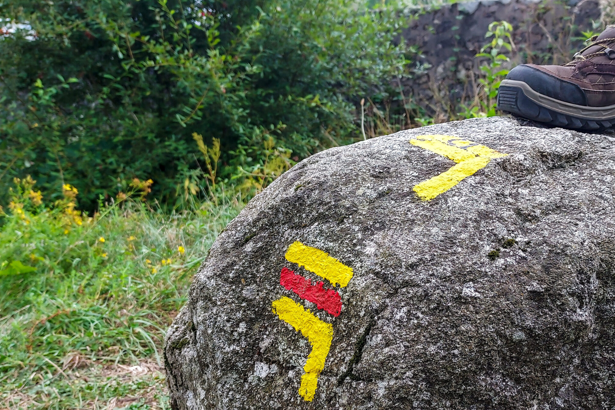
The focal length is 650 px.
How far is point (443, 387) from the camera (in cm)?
61.3
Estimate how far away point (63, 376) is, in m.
1.14
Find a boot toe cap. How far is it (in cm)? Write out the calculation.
Pixel: (548, 85)
Edge pixels: (510, 70), (587, 102)
Size in the image = √((587 − 510)² + (102 − 70)²) = 83 px
Real size ≈ 11.6 cm
Depth = focal length × real size ÷ size in the image = 650 × 11.6 ÷ 83 = 90.8 cm
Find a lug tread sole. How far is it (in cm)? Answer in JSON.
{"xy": [570, 122], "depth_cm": 92.5}
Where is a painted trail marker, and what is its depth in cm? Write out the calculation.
Pixel: (318, 299)
Edge pixels: (310, 401), (312, 248)
Size in the image = √((312 − 310)² + (401 − 248)²) = 153 px
Real size ≈ 16.3 cm
Depth = focal length × real size ÷ size in the image = 650 × 16.3 ÷ 153 = 69.2 cm
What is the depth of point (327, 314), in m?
0.68
